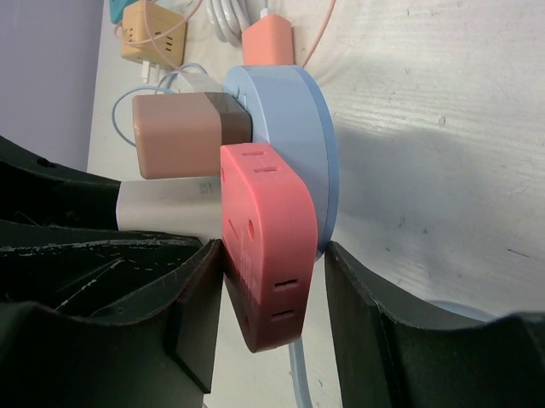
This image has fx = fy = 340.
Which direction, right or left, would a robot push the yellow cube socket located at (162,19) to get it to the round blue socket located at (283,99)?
Right
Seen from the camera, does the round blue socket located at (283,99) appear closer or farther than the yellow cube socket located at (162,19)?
Closer
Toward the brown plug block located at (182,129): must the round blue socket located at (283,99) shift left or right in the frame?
Left
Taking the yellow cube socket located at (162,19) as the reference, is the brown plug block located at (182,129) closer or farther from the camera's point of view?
Closer
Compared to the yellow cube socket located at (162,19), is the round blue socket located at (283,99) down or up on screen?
Down
